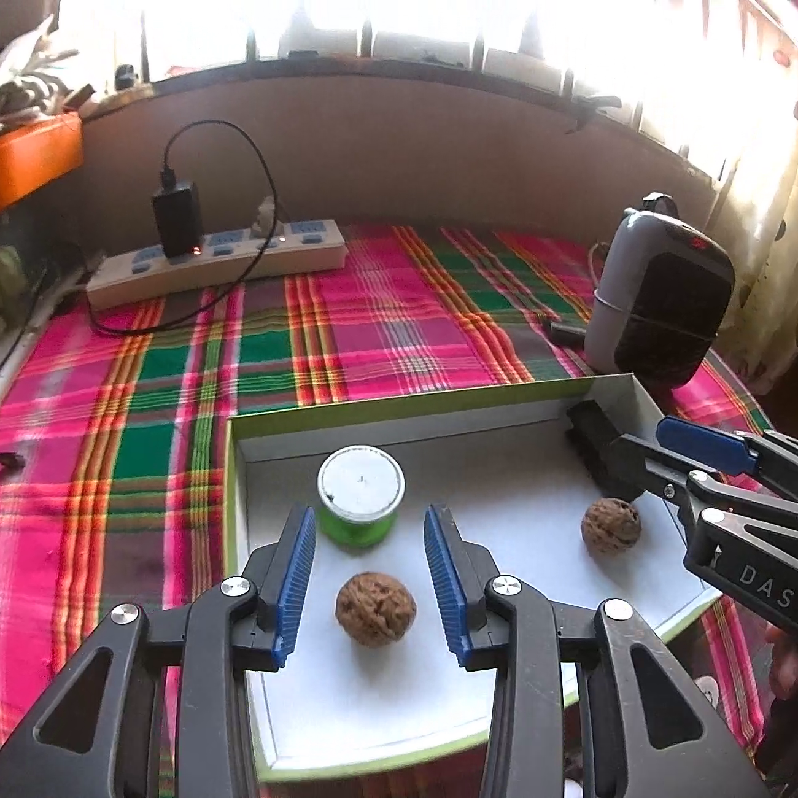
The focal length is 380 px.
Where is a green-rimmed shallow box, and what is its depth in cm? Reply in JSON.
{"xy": [346, 708], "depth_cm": 11.4}
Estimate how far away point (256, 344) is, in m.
0.252
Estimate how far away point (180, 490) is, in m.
0.174
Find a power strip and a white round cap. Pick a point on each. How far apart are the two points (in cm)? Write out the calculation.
Power strip: pixel (139, 275), depth ≈ 28.1 cm
White round cap: pixel (360, 483), depth ≈ 14.7 cm
Difference across the image ≈ 25.7 cm
Depth difference = 28.1 − 14.7 = 13.4 cm
Total distance = √(difference across the image² + depth difference²) = √(25.7² + 13.4²) = 29.0 cm
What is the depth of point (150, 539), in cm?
15.5
